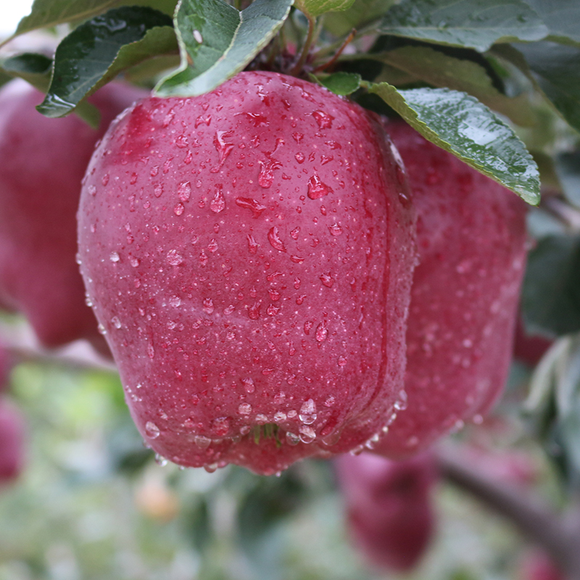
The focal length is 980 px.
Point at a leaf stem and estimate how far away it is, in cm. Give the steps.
Position in the image: (305, 46)
Edges: (296, 75), (315, 17)
Apparent size = sqrt((315 - 296)^2 + (75 - 17)^2) = 61 px
Real size ≈ 1.4 cm
Depth = focal length * real size / apparent size = 980 * 1.4 / 61 = 22.5 cm
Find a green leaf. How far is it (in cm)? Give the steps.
Position in the image: (467, 133)
Edges: (369, 84), (539, 181)
Apparent size = sqrt((539 - 369)^2 + (181 - 84)^2) = 196 px
Real size ≈ 3.9 cm
Depth = focal length * real size / apparent size = 980 * 3.9 / 196 = 19.5 cm
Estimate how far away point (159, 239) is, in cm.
19.8
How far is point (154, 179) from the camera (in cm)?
19.9
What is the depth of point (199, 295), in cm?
19.7
